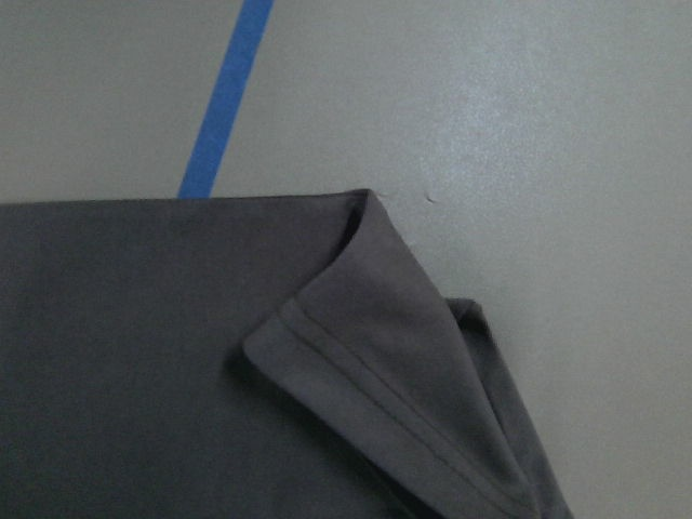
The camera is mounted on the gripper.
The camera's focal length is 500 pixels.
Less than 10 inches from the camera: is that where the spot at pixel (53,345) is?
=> Yes.
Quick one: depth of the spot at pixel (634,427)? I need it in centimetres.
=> 17.9
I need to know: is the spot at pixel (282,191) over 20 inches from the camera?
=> No.
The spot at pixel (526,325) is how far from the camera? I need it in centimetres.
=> 17.7
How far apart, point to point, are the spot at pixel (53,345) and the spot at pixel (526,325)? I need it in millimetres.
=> 155
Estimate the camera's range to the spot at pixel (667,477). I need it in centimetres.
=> 17.9
